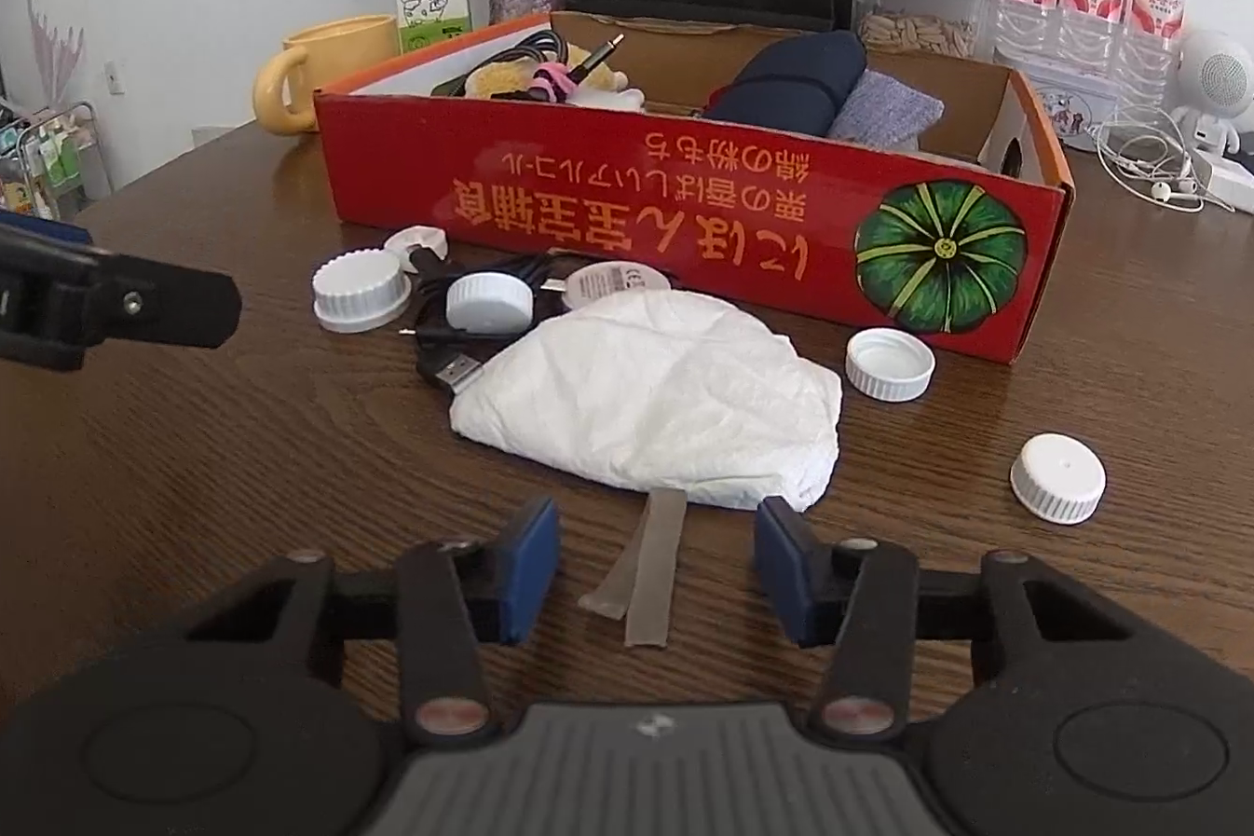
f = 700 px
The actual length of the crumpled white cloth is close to 0.108m.
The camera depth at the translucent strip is 0.162m.
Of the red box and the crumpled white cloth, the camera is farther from the red box.
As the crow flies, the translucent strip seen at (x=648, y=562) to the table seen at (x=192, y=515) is 0.138m.
